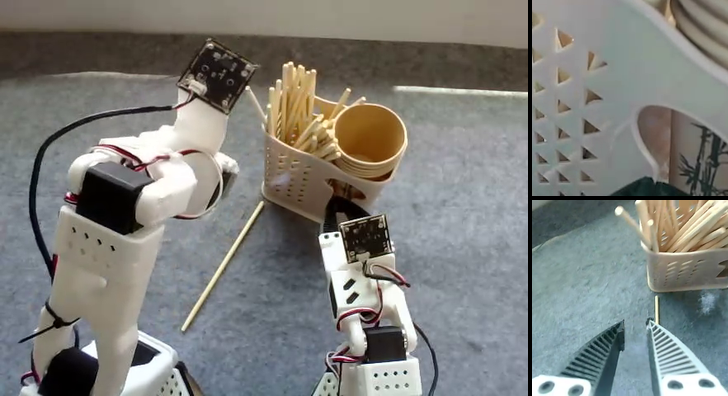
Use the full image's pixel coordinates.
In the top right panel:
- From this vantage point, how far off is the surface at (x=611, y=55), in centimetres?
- 12.0 cm
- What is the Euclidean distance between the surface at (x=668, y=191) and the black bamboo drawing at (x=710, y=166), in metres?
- 0.015 m
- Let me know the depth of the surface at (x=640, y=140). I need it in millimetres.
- 130 mm
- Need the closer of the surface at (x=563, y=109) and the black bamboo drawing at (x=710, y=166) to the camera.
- The black bamboo drawing at (x=710, y=166)
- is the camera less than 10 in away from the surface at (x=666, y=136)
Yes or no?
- Yes
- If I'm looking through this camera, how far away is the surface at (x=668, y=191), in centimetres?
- 11.3 cm
